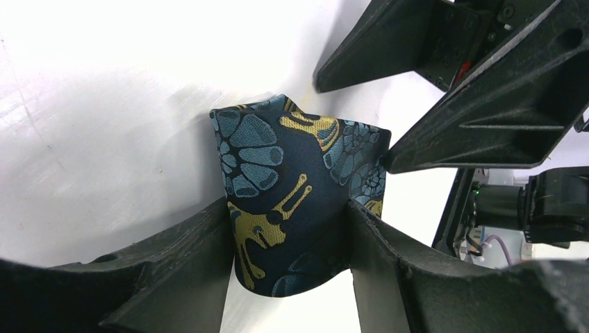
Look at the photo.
| gap fingertips the dark navy necktie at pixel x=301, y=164 | 4 cm |
